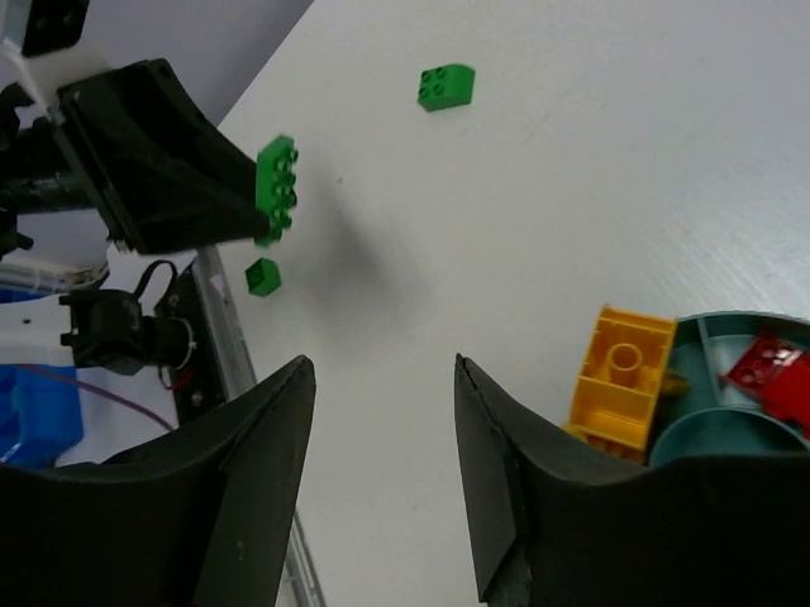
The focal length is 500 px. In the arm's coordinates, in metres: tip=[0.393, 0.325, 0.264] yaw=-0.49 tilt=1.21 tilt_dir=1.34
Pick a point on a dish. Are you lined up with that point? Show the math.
Dish: at (741, 325)
Where the gripper would land, going straight down: (597, 404)
Error right in the picture ≈ 0.090 m
Error up in the picture ≈ 0.032 m
Picture right, in the arm's axes = (cos(yaw), sin(yaw)) = (cos(-0.49), sin(-0.49)) = (0.882, -0.471)
Picture up, in the arm's axes = (-sin(yaw), cos(yaw)) = (0.471, 0.882)
Move = error right × picture right + error up × picture up = 0.090 × (0.882, -0.471) + 0.032 × (0.471, 0.882) = (0.094, -0.014) m
Goal = tip + move = (0.393, 0.325) + (0.094, -0.014) = (0.487, 0.311) m
Length of the move = √(0.094² + (-0.014)²) = 0.095 m
Lined up (within 0.02 m)? 0.095 ≥ 0.02, so no
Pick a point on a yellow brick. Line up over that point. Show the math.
Yellow brick: at (622, 380)
Where the gripper would land, going straight down: (597, 404)
Error right in the picture ≈ 0.045 m
Error up in the picture ≈ 0.003 m
Picture right, in the arm's axes = (cos(yaw), sin(yaw)) = (cos(-0.49), sin(-0.49)) = (0.882, -0.471)
Picture up, in the arm's axes = (-sin(yaw), cos(yaw)) = (0.471, 0.882)
Move = error right × picture right + error up × picture up = 0.045 × (0.882, -0.471) + 0.003 × (0.471, 0.882) = (0.041, -0.019) m
Goal = tip + move = (0.393, 0.325) + (0.041, -0.019) = (0.434, 0.306) m
Length of the move = √(0.041² + (-0.019)²) = 0.045 m
Lined up before moving (within 0.02 m)? 0.045 ≥ 0.02, so no
